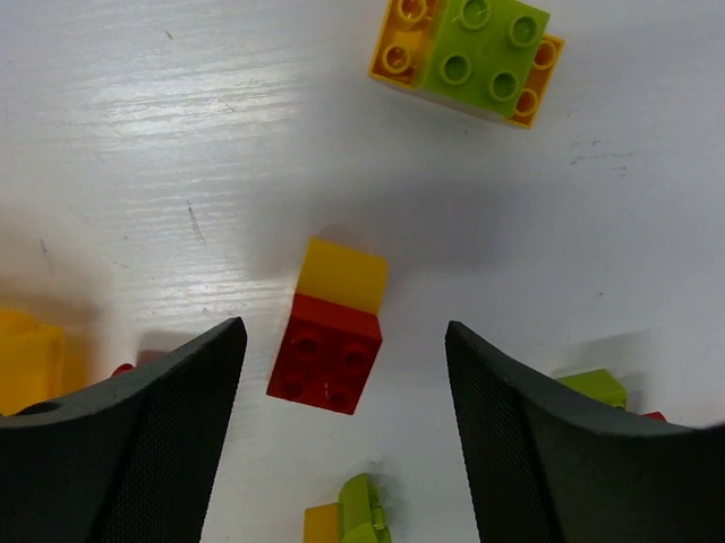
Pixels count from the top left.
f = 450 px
Would cropping away the left half of this picture keep the lime green lego seen at <479, 61> in view?
Answer: yes
If a fog effect that thickens with distance were added to this image, which of the lime green lego seen at <479, 61> or the yellow brick seen at <321, 519> would look more washed out?
Answer: the yellow brick
Which side of the photo, bottom or top, should a crop start from so that the lime green lego seen at <479, 61> disappears before the yellow brick seen at <321, 519>?
Answer: top
